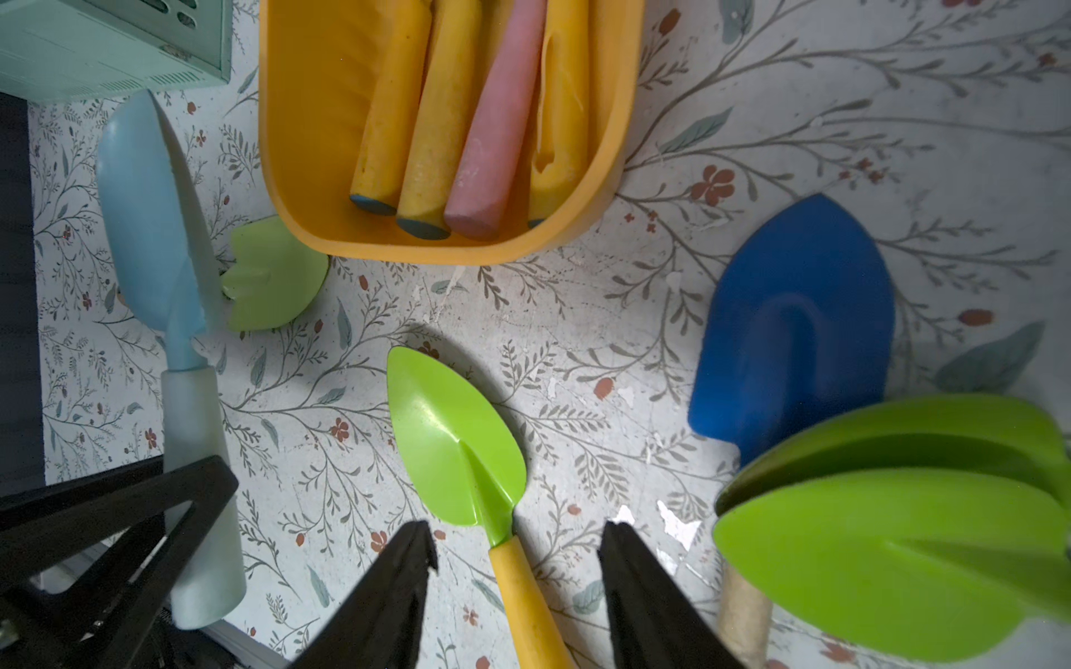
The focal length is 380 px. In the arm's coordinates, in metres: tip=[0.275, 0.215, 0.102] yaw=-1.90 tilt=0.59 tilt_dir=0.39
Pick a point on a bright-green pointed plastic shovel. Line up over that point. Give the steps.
Bright-green pointed plastic shovel: pixel (455, 440)
Spot straight below the gripper: (601, 433)
Error right in the picture ≈ -0.081 m
Error up in the picture ≈ -0.012 m
Picture right, in the arm's axes = (cos(yaw), sin(yaw)) = (cos(-1.90), sin(-1.90)) = (-0.323, -0.946)
Picture up, in the arm's axes = (-sin(yaw), cos(yaw)) = (0.946, -0.323)
Move = error right * picture right + error up * picture up = -0.081 * (-0.323, -0.946) + (-0.012) * (0.946, -0.323) = (0.015, 0.081) m
Target = tip + move = (0.275, 0.215) + (0.015, 0.081) = (0.290, 0.296) m
Distance to move = sqrt(0.015^2 + 0.081^2) = 0.082 m
Lined up to begin with (within 0.02 m)? 0.082 >= 0.02, so no
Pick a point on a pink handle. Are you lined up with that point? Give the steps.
Pink handle: pixel (481, 182)
Spot straight below the gripper: (601, 433)
Error right in the picture ≈ -0.042 m
Error up in the picture ≈ 0.105 m
Picture right, in the arm's axes = (cos(yaw), sin(yaw)) = (cos(-1.90), sin(-1.90)) = (-0.323, -0.946)
Picture up, in the arm's axes = (-sin(yaw), cos(yaw)) = (0.946, -0.323)
Move = error right * picture right + error up * picture up = -0.042 * (-0.323, -0.946) + 0.105 * (0.946, -0.323) = (0.113, 0.006) m
Target = tip + move = (0.275, 0.215) + (0.113, 0.006) = (0.388, 0.221) m
Distance to move = sqrt(0.113^2 + 0.006^2) = 0.113 m
Lined up (within 0.02 m)? 0.113 >= 0.02, so no
